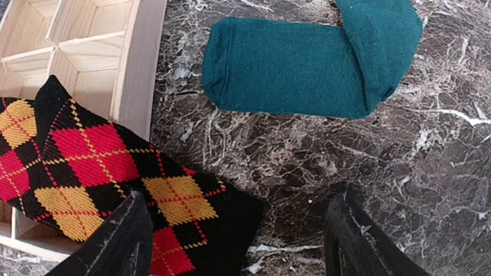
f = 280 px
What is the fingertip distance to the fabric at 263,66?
around 14.8 centimeters

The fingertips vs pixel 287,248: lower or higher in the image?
higher

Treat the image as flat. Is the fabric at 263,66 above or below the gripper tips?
above

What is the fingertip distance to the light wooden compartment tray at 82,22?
around 23.5 centimeters

